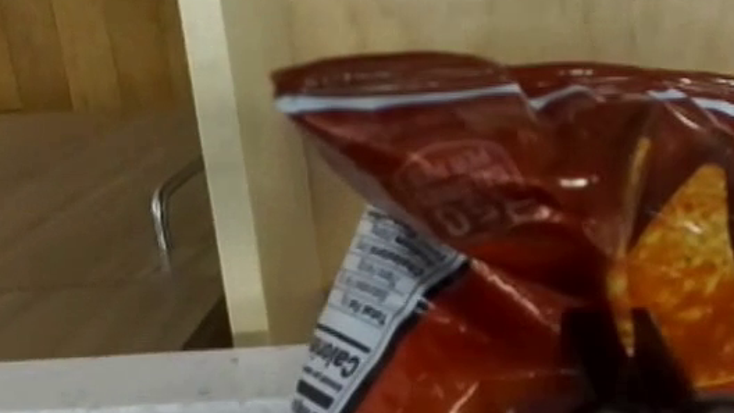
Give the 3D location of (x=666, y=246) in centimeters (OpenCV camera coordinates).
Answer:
(4.7, 0.6, 15.8)

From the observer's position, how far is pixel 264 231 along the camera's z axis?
1.104ft

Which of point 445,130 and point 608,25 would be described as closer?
point 445,130

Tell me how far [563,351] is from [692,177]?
0.112 feet

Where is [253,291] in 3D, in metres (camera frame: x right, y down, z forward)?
(-0.036, 0.027, 0.326)

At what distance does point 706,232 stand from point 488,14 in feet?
0.805

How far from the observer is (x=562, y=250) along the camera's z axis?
0.157 meters

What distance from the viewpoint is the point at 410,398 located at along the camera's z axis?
6.36 inches

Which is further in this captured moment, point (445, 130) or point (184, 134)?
point (184, 134)

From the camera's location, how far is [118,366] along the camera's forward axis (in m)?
0.297

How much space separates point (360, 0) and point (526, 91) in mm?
245

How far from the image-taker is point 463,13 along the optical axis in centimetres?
39.3

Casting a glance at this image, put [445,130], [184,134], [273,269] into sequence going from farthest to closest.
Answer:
[184,134]
[273,269]
[445,130]

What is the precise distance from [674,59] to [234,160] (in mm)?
173

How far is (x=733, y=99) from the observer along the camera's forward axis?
0.162 meters

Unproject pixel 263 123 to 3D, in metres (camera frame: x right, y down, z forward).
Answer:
(-0.034, -0.028, 0.347)

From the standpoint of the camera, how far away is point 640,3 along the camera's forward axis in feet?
1.249

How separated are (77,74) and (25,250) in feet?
2.009

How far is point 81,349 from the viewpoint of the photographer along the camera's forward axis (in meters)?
0.406

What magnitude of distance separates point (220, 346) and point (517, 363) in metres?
0.246

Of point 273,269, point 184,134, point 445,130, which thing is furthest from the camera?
point 184,134

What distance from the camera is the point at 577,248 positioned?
0.157m
